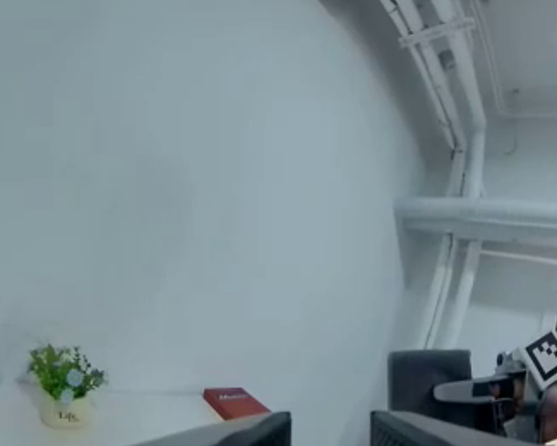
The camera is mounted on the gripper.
Point (x=353, y=79) — depth (m)?
Answer: Estimated at 1.36 meters.
the camera and point (x=458, y=280) more than 0.75 meters apart?
Answer: yes
Along the viewing direction, how far away is point (x=407, y=318) (m)?
Answer: Point (x=407, y=318) sits about 1.65 meters away.
Is point (x=139, y=103) located more distant from the camera compared to point (x=437, y=134)?
Answer: no
